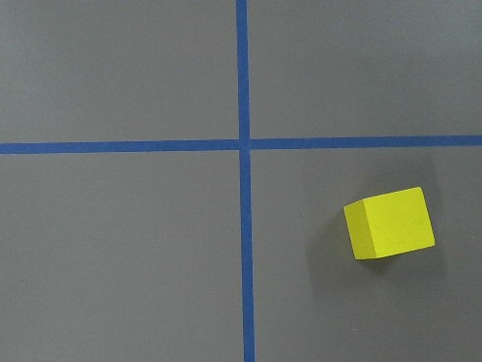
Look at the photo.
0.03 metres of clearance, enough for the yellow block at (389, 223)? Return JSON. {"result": false}
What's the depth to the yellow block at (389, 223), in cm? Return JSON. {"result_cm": 36.5}
